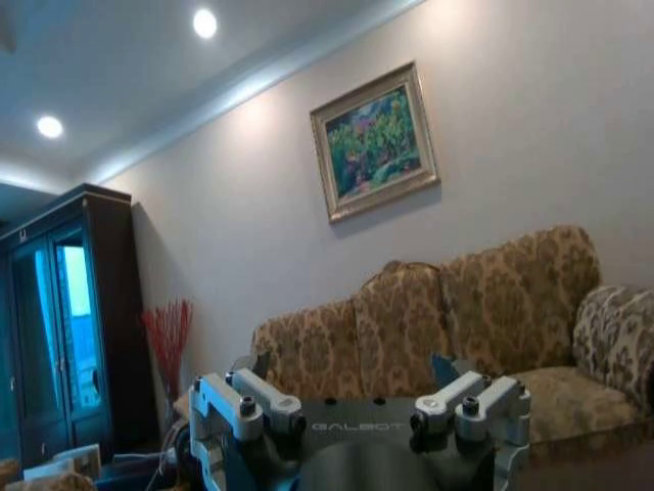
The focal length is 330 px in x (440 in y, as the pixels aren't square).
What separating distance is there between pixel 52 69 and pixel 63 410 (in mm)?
1928

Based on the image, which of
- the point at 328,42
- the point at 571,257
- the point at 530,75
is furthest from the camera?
the point at 328,42

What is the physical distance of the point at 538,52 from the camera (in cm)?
201.8

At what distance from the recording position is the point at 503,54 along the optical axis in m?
2.08

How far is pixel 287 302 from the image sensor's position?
8.049 ft

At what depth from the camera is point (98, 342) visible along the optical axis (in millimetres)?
2487

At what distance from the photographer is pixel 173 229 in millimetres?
2864

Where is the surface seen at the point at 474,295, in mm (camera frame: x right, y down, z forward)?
(785, 175, 1778)

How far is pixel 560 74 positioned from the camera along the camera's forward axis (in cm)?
197.5

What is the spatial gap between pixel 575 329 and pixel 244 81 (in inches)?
99.97

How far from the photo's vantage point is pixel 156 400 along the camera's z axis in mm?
2785

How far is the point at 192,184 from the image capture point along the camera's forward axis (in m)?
2.82

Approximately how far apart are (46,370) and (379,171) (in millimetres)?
2952

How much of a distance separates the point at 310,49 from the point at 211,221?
128.9 centimetres

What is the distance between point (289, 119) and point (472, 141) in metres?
1.32

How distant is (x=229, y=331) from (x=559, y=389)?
2.13 metres

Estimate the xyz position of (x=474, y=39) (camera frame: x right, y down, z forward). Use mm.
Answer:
(951, -1037, 2143)

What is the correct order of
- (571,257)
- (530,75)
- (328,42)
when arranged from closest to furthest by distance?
(571,257) → (530,75) → (328,42)

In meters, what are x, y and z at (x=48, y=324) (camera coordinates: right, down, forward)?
(-2.354, 0.460, 2.766)

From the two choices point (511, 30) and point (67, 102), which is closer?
point (511, 30)

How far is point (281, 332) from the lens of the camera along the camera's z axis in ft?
7.09

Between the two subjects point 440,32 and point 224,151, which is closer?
point 440,32
